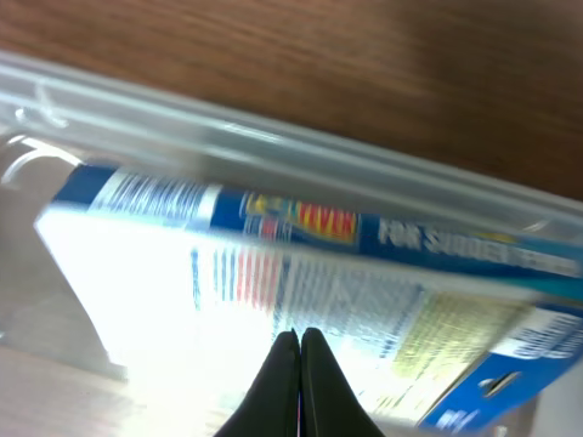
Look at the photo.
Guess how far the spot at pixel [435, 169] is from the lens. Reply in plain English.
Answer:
The depth of the spot at pixel [435, 169] is 206 mm.
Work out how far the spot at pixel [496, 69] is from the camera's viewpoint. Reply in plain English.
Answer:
From where the picture was taken, the spot at pixel [496, 69] is about 210 mm away.
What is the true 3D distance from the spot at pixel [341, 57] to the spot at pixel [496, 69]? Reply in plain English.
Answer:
Between the spot at pixel [341, 57] and the spot at pixel [496, 69], the distance is 84 mm.
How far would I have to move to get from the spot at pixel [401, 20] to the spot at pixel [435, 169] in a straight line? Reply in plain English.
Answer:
The spot at pixel [435, 169] lies at a distance from the spot at pixel [401, 20] of about 84 mm.
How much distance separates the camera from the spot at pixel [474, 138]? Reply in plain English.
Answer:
The spot at pixel [474, 138] is at a depth of 208 mm.
